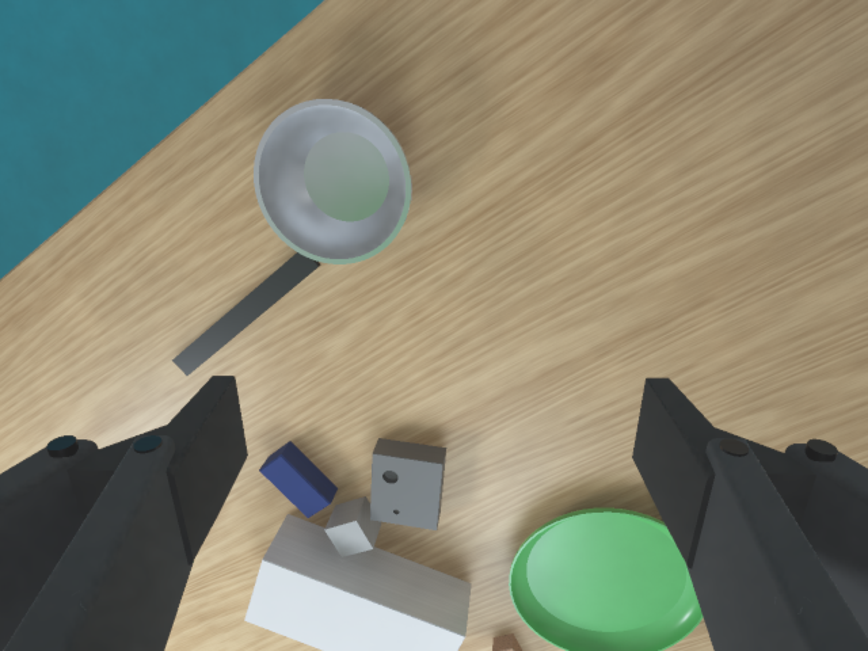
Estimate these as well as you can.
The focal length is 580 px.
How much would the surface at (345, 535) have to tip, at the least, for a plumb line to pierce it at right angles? approx. 0°
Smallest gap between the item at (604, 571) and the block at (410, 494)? approx. 7.1 cm
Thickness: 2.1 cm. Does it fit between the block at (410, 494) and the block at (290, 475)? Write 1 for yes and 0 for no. 1
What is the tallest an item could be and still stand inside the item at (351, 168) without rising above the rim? approx. 3.5 cm
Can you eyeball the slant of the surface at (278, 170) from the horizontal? approx. 60°
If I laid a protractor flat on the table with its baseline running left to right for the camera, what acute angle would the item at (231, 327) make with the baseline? approx. 39°
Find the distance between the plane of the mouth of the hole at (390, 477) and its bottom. approx. 0.6 cm
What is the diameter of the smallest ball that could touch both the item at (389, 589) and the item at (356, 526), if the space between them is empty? approx. 0.7 cm
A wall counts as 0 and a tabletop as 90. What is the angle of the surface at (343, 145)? approx. 90°
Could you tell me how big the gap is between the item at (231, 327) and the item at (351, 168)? approx. 2.0 cm
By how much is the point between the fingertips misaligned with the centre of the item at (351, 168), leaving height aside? approx. 10.7 cm
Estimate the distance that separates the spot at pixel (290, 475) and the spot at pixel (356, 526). approx. 7.1 cm
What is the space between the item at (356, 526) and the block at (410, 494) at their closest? approx. 0.6 cm
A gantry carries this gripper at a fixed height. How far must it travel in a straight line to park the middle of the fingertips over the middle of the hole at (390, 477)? approx. 24.5 cm
